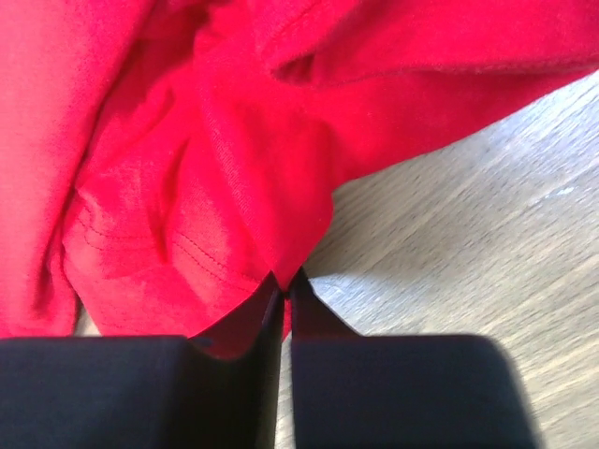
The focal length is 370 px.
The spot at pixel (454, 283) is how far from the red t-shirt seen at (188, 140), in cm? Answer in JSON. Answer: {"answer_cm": 10.8}
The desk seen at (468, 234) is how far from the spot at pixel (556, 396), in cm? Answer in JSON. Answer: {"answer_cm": 8.2}
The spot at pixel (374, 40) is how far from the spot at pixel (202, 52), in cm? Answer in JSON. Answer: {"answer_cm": 5.1}
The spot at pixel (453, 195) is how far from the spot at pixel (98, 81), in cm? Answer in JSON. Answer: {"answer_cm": 11.6}
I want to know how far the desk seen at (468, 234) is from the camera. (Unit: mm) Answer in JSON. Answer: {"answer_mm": 126}
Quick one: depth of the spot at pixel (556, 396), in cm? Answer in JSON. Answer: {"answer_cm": 14.5}
